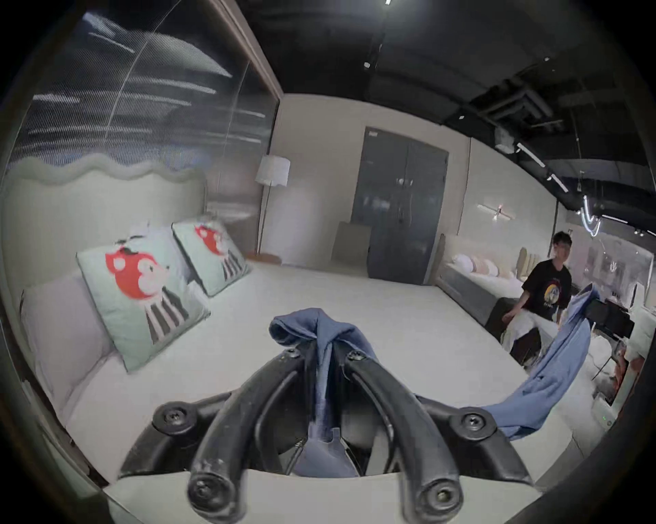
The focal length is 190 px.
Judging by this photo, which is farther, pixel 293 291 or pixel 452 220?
pixel 452 220

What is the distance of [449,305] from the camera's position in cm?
114.9

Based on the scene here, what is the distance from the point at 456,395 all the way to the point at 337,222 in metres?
2.654

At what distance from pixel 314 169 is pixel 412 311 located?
2.421 metres

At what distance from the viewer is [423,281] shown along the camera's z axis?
123.36 inches

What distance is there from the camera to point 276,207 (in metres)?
2.801

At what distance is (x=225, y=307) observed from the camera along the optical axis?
76.1cm

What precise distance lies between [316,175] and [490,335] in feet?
9.040

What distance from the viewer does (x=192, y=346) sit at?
0.497 metres

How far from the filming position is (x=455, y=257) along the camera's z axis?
2677 millimetres

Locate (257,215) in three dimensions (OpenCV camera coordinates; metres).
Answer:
(-1.013, -0.670, 2.629)

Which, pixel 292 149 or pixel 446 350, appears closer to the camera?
pixel 446 350

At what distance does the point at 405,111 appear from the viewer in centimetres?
234.1

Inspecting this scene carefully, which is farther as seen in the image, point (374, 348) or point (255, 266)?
point (255, 266)

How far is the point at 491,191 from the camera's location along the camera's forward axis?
2613 mm

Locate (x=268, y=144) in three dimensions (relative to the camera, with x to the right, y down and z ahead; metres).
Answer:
(-0.892, -1.750, 2.472)

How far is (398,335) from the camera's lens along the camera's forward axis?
770 millimetres

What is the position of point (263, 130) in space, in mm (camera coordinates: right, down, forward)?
(-886, -1790, 2163)

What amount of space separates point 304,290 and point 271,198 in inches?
84.59

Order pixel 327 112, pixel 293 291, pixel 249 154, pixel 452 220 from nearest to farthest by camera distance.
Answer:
1. pixel 293 291
2. pixel 249 154
3. pixel 327 112
4. pixel 452 220

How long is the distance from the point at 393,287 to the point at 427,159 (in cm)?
247.0

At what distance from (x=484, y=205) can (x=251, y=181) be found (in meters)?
3.846

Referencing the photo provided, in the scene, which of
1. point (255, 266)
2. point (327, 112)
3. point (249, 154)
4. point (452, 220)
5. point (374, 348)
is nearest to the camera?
point (374, 348)
